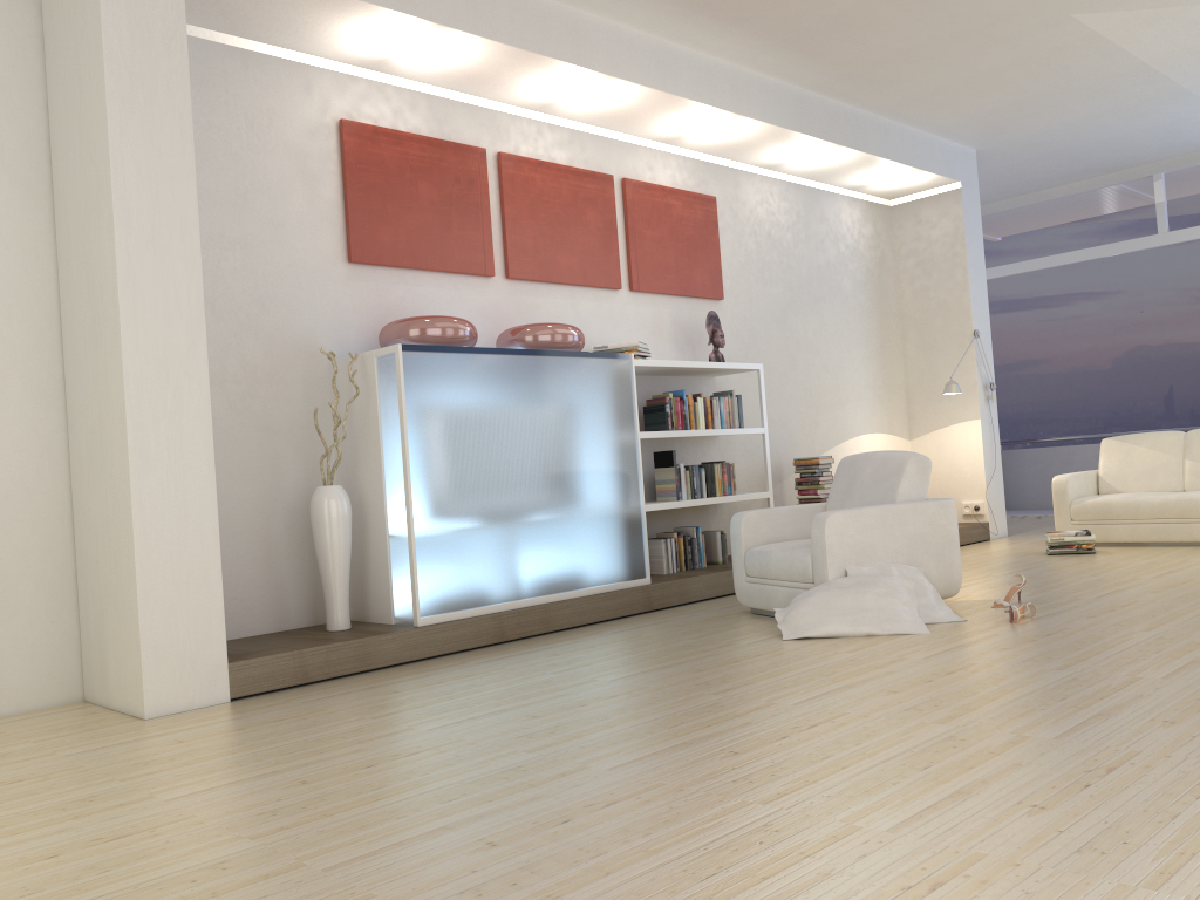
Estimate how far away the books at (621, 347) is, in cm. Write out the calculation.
Endpoints: (592, 346), (649, 350)
Actual size ≈ 37.7 cm
Apparent size = √((649 − 592)² + (350 − 346)²) = 57 px
Focal length ≈ 1040 px
Distance = focal length × actual size ÷ apparent size = 1040 × 37.7 ÷ 57 = 687.9 cm
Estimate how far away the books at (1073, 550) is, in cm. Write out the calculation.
Endpoints: (1046, 551), (1095, 548)
Actual size ≈ 36.6 cm
Apparent size = √((1095 − 1046)² + (551 − 548)²) = 49 px
Distance = focal length × actual size ÷ apparent size = 1040 × 36.6 ÷ 49 = 776.8 cm
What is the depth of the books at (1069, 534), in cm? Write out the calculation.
Endpoints: (1047, 535), (1091, 532)
Actual size ≈ 33.1 cm
Apparent size = √((1091 − 1047)² + (535 − 532)²) = 44 px
Distance = focal length × actual size ÷ apparent size = 1040 × 33.1 ÷ 44 = 782.4 cm
